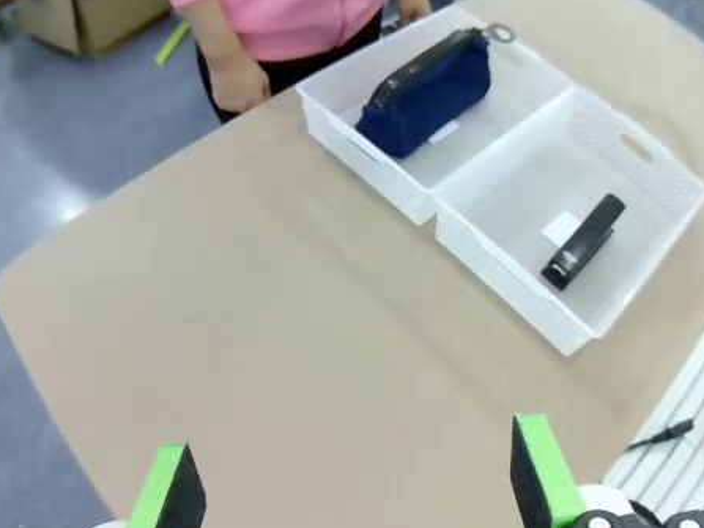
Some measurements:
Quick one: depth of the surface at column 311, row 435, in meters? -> 0.506 meters
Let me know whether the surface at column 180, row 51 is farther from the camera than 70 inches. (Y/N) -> Y
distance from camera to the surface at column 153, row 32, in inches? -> 88.6 inches
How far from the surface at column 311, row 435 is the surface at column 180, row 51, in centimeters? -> 208.0 centimeters
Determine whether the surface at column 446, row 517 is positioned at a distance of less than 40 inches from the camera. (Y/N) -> Y
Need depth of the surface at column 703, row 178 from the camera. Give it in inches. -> 28.0 inches
